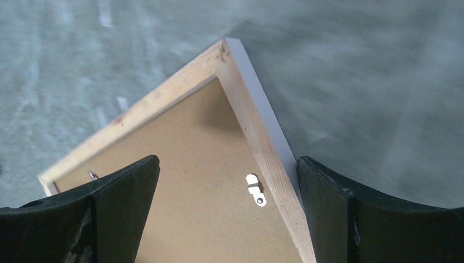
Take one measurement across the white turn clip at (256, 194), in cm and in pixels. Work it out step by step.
Real size ~ 2.5 cm
Endpoints: (249, 174), (261, 207)
Size in pixels = sqrt((261 - 249)**2 + (207 - 174)**2) = 35 px
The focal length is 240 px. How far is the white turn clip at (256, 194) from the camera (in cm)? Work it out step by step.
Depth = focal length * real size / size in pixels = 240 * 2.5 / 35 = 17.1 cm
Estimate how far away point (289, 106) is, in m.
0.15
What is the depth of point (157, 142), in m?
0.21
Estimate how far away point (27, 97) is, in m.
0.32
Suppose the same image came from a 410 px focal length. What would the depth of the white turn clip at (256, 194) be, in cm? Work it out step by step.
Depth = focal length * real size / size in pixels = 410 * 2.5 / 35 = 29.3 cm
